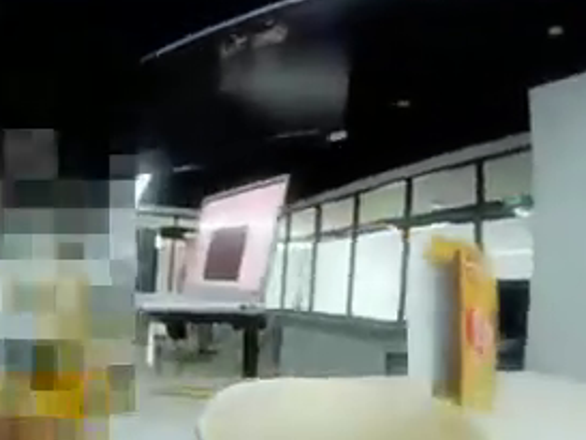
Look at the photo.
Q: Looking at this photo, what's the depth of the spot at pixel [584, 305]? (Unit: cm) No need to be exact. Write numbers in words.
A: Two hundred thirty-eight centimetres.
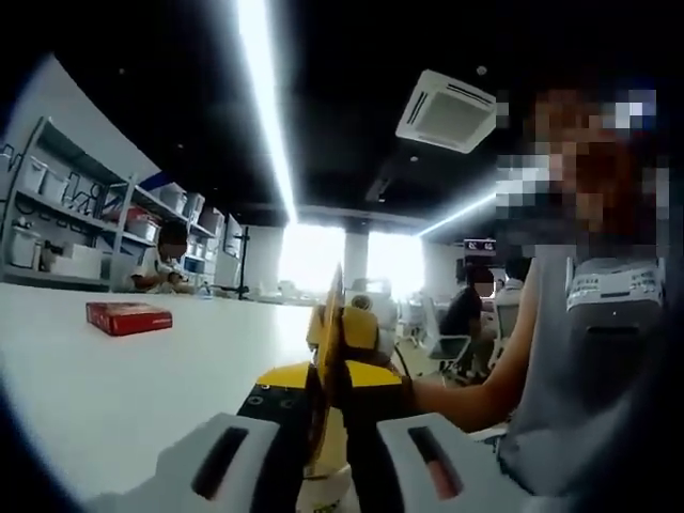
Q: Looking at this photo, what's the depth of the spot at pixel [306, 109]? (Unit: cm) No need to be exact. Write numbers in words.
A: Two hundred ten centimetres.
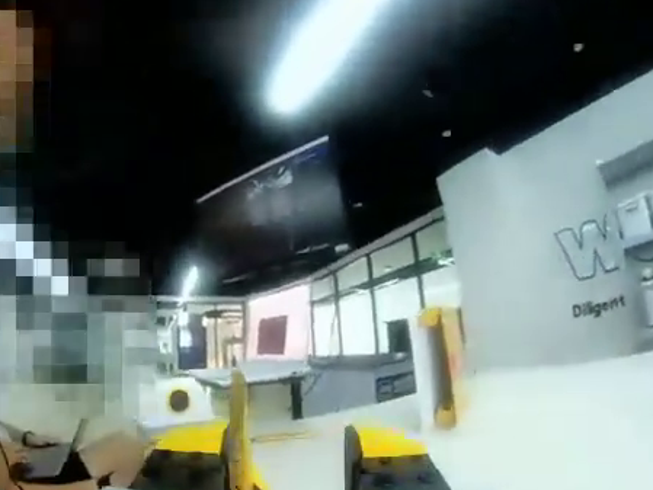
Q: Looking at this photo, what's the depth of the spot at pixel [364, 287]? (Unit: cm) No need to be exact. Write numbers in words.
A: Four hundred sixty-eight centimetres.
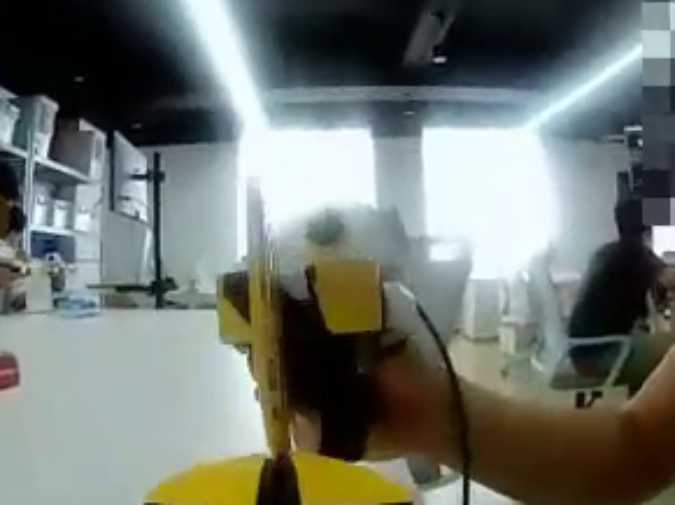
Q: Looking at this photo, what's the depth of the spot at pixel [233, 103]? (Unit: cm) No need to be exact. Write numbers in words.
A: Four hundred eighty centimetres.
